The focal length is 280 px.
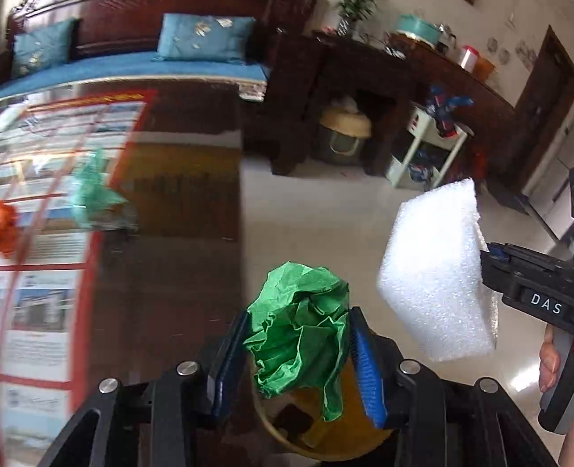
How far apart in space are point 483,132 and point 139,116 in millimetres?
2292

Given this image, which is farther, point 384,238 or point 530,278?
point 384,238

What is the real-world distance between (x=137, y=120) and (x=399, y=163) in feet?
4.792

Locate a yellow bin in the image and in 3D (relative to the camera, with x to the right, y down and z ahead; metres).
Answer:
[333, 437], at (0.102, 0.465, 0.495)

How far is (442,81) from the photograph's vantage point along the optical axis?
1.343 meters

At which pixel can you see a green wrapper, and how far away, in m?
(92,191), 0.202 m

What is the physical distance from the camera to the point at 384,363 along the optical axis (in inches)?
2.95

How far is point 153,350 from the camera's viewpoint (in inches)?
6.33

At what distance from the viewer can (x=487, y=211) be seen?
1860 millimetres

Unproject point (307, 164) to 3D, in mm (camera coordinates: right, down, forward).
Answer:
(111, -377, 1477)

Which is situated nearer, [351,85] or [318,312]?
[318,312]

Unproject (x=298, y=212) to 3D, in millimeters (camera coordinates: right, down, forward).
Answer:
(47, -90, 1160)

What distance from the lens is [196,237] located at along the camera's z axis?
24.4cm

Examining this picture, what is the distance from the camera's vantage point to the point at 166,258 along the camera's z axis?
0.219 meters

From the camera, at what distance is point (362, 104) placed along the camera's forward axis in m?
1.478

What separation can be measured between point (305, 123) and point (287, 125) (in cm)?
16.5

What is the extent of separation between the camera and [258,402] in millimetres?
156

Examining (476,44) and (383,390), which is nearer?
(383,390)

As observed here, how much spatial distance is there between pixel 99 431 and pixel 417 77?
69.62 inches

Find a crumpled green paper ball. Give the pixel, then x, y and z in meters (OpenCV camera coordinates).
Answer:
(301, 328), at (0.005, 0.037, 0.103)
